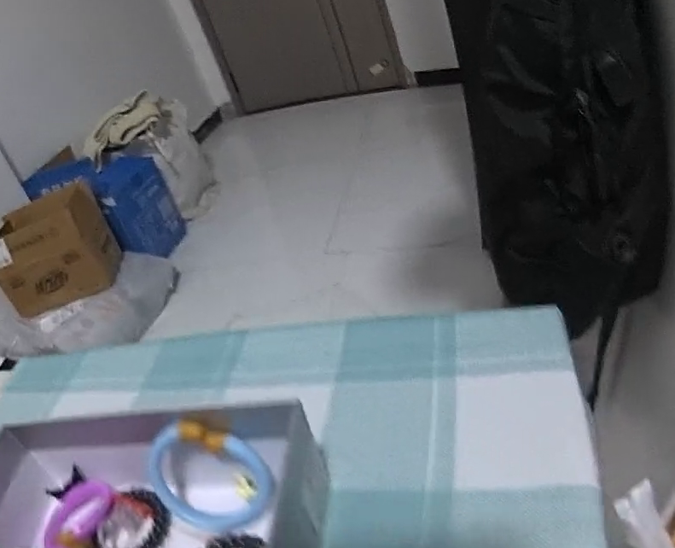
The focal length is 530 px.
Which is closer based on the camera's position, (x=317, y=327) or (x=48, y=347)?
(x=317, y=327)

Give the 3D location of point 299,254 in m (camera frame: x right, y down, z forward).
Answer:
(-0.090, -0.047, 1.290)

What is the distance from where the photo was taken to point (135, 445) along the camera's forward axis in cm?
24.5

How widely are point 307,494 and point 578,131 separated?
1.064 feet

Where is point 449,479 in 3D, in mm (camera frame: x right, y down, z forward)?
(56, 94, 235)

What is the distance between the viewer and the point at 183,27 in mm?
2265

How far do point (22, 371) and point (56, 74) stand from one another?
138.7 centimetres

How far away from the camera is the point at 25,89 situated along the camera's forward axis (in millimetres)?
1278

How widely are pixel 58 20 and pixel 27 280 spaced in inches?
38.79

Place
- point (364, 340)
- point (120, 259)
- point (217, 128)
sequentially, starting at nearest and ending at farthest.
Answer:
point (364, 340), point (120, 259), point (217, 128)

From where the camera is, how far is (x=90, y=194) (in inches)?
45.36

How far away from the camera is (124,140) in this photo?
1.358m

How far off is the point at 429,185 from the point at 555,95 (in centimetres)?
111.8

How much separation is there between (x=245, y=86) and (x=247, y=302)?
1663 millimetres

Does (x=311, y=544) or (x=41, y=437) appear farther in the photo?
(x=41, y=437)

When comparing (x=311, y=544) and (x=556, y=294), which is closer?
(x=311, y=544)

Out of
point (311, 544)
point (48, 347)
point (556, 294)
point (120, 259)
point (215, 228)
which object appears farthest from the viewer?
point (215, 228)

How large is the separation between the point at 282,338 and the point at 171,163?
1.279m

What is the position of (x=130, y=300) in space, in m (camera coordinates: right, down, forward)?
(-0.457, 0.049, 1.115)

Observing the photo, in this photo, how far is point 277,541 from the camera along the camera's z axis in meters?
0.164

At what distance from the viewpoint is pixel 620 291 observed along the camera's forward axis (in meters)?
0.433

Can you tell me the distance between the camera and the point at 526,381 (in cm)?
27.5

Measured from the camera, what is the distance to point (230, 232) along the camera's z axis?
1473 mm
